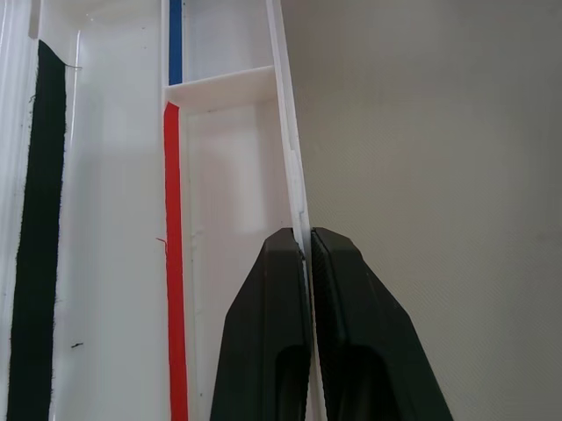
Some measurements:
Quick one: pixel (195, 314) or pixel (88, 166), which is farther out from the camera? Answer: pixel (88, 166)
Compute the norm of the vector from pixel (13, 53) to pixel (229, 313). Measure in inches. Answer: 5.3
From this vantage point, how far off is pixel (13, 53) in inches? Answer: 5.0
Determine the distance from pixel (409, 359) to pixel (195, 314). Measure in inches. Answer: 2.9
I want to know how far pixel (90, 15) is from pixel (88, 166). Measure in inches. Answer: 2.9
